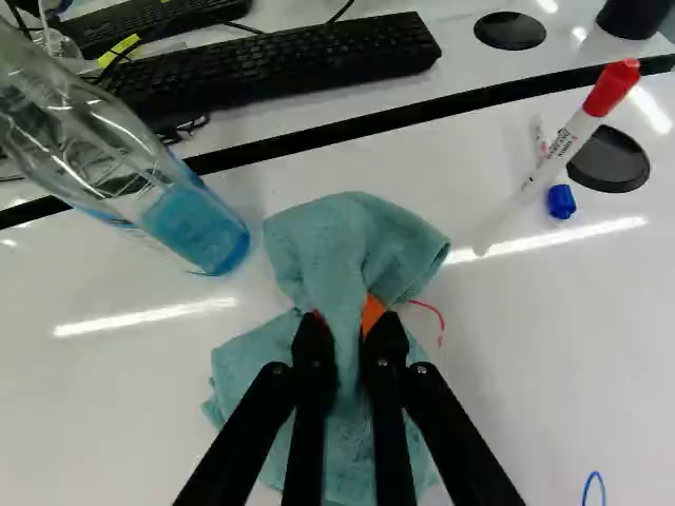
### If a sheet slid horizontally across the camera's lens and covered the round black disc before the bottle at <195, 221>, which side did it come in from, right or left?
right

### Two claims: the bottle at <195, 221> is to the left of the round black disc, or the bottle at <195, 221> is to the right of the round black disc, from the camera's view. Which direction appears in the false claim: right or left?
right

### With x increasing rightward, is the step dx from the small blue cap at <561, 201> to the image centre positive?
no

